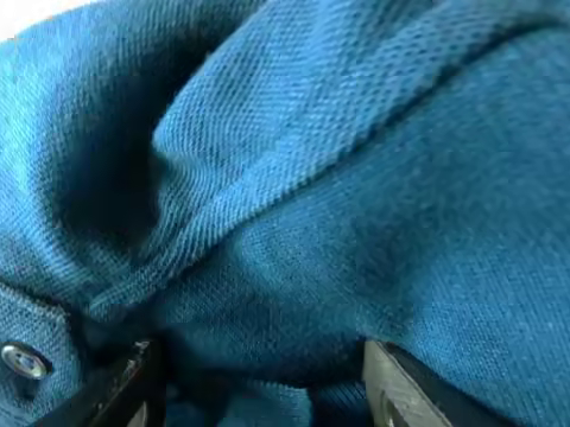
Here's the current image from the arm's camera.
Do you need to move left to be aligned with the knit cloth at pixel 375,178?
no
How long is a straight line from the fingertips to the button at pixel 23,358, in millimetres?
58 millimetres
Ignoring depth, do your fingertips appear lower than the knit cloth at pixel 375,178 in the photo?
yes
